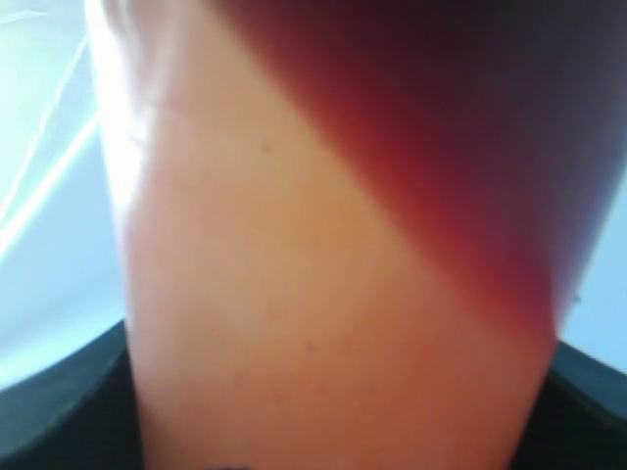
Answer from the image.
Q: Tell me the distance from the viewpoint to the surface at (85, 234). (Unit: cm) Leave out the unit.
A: 40.7
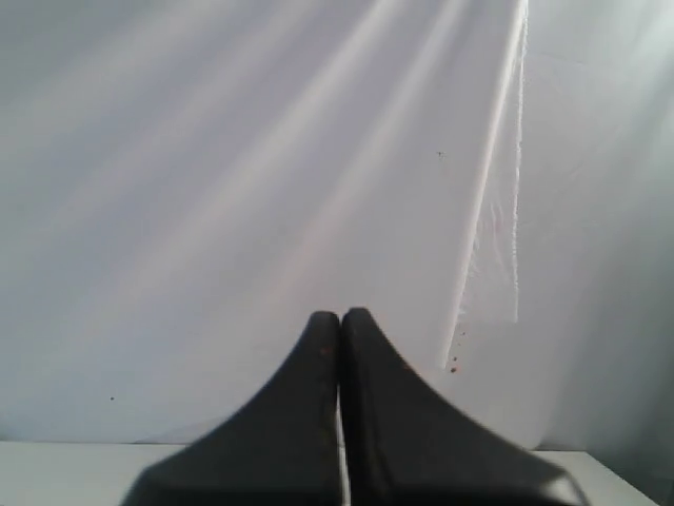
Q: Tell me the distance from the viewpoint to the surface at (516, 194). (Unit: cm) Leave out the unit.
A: 77.4
